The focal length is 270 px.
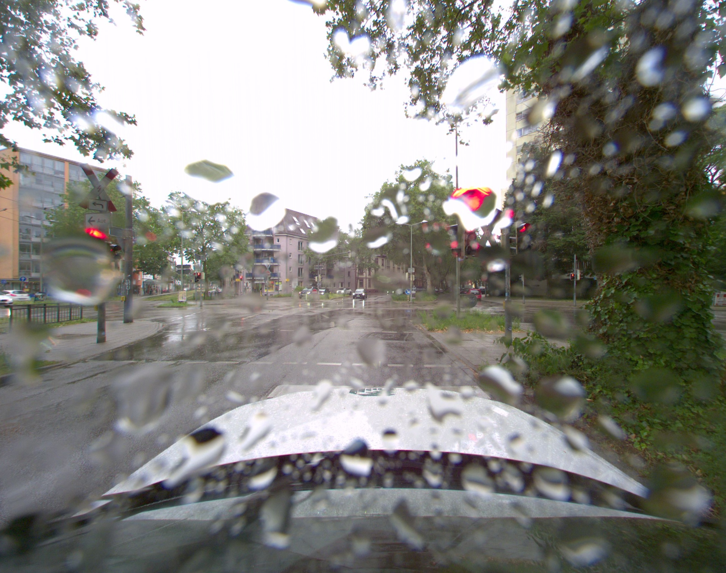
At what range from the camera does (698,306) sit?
20755 millimetres

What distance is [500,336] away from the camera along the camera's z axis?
3599mm

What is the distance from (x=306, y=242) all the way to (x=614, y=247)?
161 feet

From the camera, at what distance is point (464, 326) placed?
942 centimetres

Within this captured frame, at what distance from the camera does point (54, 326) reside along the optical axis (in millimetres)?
11514

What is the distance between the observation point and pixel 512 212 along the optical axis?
6.74m

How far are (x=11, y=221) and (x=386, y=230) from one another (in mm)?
58655

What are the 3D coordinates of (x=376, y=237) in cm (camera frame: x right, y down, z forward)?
(125, -704, 4041)

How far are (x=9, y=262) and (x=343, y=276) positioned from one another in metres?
56.5

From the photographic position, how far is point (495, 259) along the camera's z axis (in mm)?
7027

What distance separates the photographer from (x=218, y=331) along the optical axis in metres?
9.62

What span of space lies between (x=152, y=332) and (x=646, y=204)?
35.0m

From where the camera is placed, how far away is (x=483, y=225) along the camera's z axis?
23.1 feet

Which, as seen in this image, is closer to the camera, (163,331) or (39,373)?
(39,373)

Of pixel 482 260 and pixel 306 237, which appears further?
pixel 306 237

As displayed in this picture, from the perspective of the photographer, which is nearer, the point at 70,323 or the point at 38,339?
the point at 38,339

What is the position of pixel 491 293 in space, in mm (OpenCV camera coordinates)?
(20692, 1512, 45592)

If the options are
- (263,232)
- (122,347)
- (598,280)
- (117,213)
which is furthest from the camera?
(263,232)

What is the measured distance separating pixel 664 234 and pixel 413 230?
21.6m

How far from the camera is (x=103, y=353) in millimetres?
6611

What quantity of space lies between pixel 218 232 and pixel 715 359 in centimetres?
4061

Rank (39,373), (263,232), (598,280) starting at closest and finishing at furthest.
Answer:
(39,373) → (598,280) → (263,232)

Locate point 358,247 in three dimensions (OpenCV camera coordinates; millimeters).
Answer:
(-2227, -8597, 63472)
